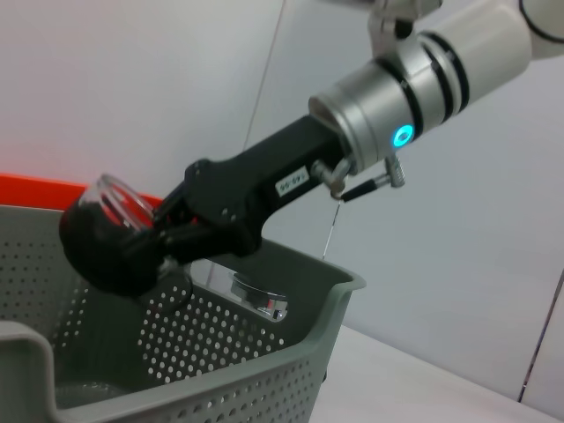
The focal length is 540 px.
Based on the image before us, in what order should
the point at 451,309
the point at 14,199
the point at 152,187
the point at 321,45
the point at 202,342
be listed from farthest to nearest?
the point at 451,309 > the point at 321,45 > the point at 152,187 > the point at 202,342 > the point at 14,199

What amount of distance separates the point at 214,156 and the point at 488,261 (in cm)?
50.6

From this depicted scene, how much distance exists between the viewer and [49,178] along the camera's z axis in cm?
45.2

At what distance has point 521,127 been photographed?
0.868 m

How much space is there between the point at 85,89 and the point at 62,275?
0.160 meters

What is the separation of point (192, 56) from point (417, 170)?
1.714ft

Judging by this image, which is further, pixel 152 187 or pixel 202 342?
pixel 152 187

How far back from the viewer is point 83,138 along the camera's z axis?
1.537 ft

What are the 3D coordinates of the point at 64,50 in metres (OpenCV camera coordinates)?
(-0.168, -0.131, 0.430)

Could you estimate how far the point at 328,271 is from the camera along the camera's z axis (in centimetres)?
41.5

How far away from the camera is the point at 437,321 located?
91.3cm

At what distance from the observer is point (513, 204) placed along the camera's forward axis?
0.866 meters

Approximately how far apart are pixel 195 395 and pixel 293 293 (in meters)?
0.209

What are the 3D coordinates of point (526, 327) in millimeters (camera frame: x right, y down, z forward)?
(390, 176, 846)

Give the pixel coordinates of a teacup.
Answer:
(110, 238)

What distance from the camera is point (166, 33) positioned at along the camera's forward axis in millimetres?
515

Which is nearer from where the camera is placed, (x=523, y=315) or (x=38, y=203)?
(x=38, y=203)

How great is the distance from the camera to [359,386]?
2.342 feet
